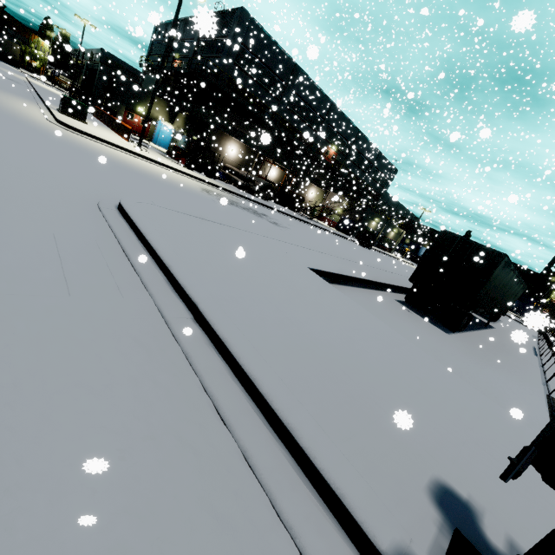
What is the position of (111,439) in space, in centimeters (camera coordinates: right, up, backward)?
(-126, -123, -211)

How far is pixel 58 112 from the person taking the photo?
17.6 meters

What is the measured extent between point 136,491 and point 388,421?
2.82m

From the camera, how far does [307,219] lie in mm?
32469

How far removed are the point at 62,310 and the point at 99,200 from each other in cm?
489

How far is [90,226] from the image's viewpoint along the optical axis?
5.31 meters

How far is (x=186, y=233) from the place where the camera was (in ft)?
22.0

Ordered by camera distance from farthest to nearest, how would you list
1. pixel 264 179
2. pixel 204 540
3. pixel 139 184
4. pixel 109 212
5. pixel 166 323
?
1. pixel 264 179
2. pixel 139 184
3. pixel 109 212
4. pixel 166 323
5. pixel 204 540

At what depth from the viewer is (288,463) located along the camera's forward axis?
98.6 inches

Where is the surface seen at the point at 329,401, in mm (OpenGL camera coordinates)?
(626, -1473, -3309)

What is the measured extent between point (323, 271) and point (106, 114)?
2678 cm

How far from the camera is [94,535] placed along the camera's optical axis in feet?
5.27

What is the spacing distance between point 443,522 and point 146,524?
2489 mm

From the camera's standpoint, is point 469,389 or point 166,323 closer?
point 166,323

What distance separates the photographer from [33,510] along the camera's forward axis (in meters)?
1.59

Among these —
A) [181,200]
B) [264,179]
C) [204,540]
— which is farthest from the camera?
[264,179]

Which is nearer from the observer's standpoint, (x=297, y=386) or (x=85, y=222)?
(x=297, y=386)

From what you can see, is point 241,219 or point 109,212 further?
point 241,219

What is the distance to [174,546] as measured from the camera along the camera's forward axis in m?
1.73

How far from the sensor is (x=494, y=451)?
3.96 meters

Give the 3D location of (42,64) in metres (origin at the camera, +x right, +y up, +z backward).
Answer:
(-55.41, 50.11, -65.31)

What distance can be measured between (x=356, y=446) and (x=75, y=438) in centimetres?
248

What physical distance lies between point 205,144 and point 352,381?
32288mm
